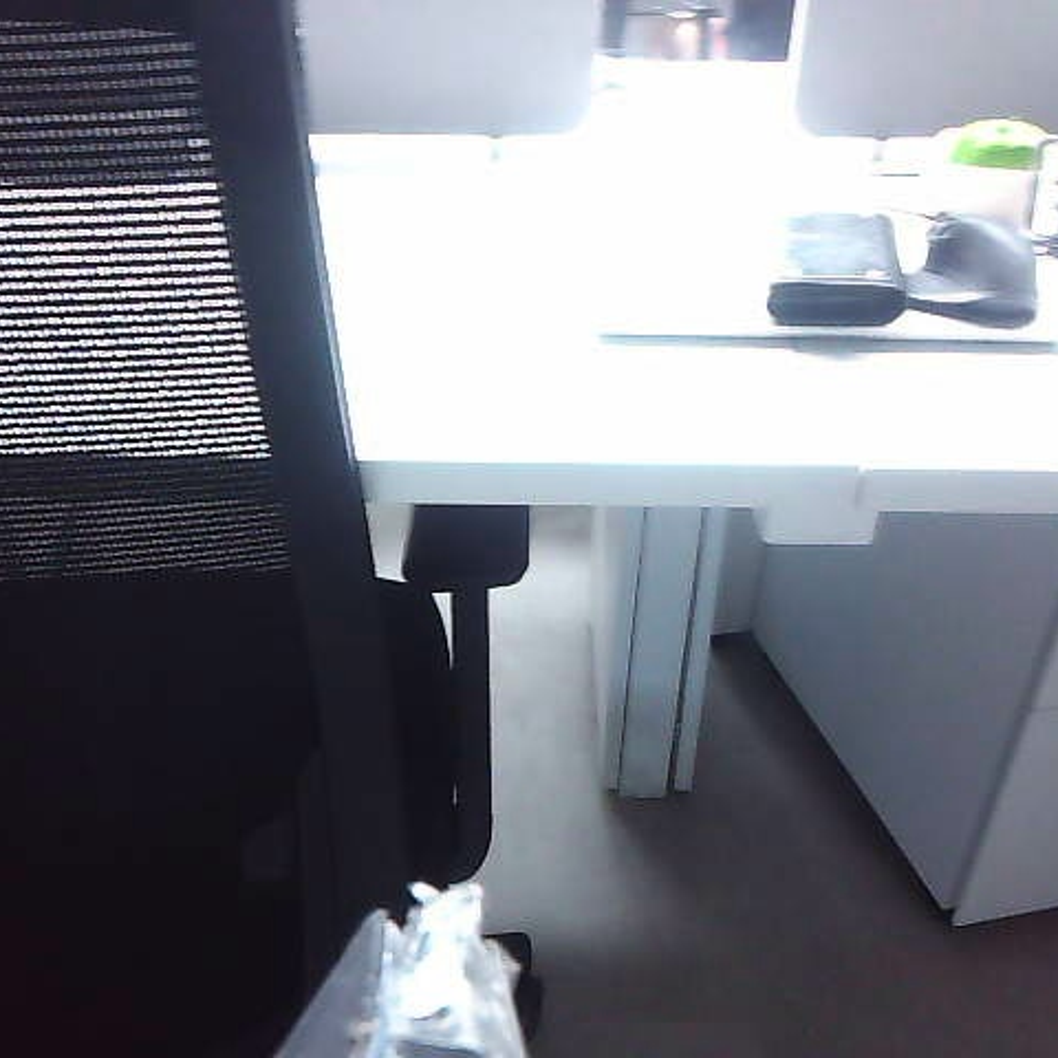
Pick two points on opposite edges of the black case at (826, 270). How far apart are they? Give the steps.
Actual size ≈ 7.4 cm
Edge pixels: (785, 270), (900, 270)
Apparent size = 900 - 785 = 115 px
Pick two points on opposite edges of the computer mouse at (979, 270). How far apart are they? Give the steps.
Actual size ≈ 7.4 cm
Edge pixels: (927, 258), (1034, 283)
Apparent size = sqrt((1034 - 927)^2 + (283 - 258)^2) = 110 px
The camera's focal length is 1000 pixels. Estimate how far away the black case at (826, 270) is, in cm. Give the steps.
Depth = focal length * actual size / apparent size = 1000 * 7.4 / 115 = 64.3 cm
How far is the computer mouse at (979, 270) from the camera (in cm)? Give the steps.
Depth = focal length * actual size / apparent size = 1000 * 7.4 / 110 = 67.3 cm
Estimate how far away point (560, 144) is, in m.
1.143
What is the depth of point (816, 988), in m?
1.168
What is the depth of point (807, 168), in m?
1.105
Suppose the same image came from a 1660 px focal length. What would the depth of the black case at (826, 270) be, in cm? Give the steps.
Depth = focal length * actual size / apparent size = 1660 * 7.4 / 115 = 106.8 cm
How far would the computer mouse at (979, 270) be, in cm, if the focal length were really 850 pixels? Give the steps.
Depth = focal length * actual size / apparent size = 850 * 7.4 / 110 = 57.2 cm
